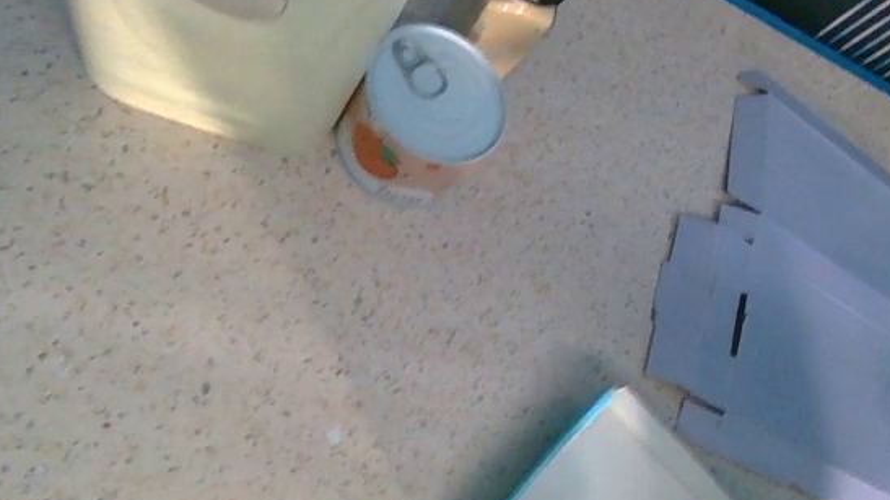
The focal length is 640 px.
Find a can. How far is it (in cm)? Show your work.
Position in the image: (427, 116)
Edges: (384, 197), (467, 40)
Size in the image = √((467 − 384)² + (197 − 40)²) = 178 px
Physical size ≈ 9.2 cm
Distance = focal length × physical size ÷ size in the image = 640 × 9.2 ÷ 178 = 33.1 cm
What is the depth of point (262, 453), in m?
0.295
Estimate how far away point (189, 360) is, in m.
0.289
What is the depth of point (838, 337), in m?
0.497
